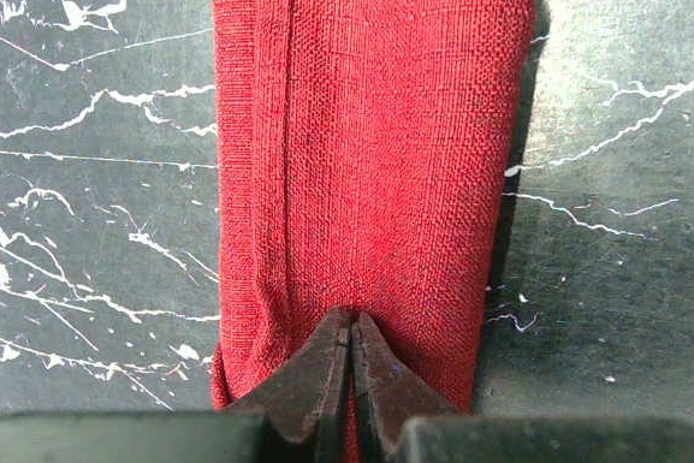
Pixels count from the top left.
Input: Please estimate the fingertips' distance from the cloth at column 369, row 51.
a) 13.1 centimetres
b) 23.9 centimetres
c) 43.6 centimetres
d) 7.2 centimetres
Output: d
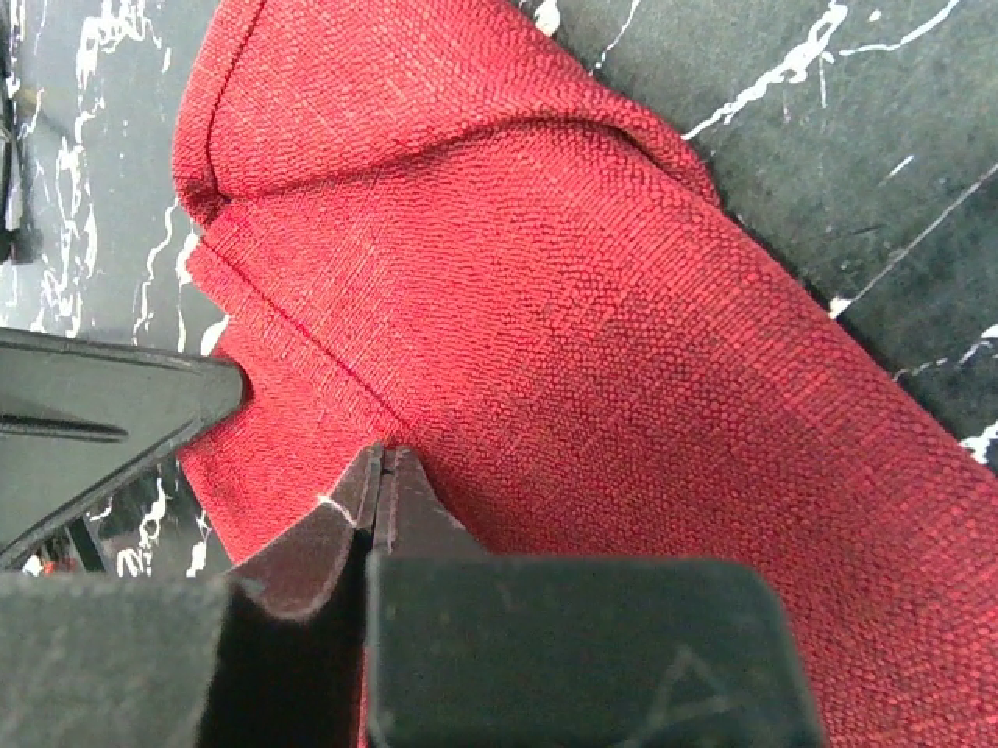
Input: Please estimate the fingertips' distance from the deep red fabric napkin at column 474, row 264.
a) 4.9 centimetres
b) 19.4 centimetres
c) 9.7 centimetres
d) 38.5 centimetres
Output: a
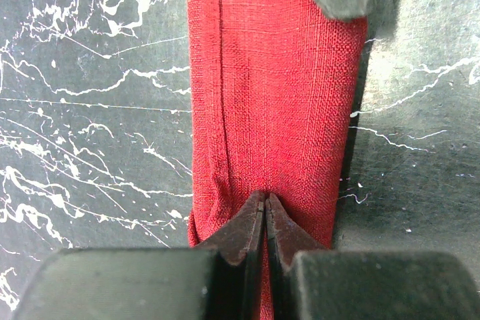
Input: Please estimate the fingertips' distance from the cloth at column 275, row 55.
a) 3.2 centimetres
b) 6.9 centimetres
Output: b
